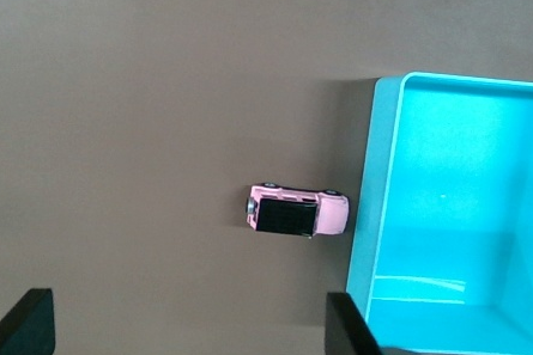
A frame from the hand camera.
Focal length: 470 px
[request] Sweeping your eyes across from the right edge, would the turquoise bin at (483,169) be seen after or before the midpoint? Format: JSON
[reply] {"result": "before"}
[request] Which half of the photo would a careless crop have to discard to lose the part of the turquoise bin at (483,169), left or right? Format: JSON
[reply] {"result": "right"}
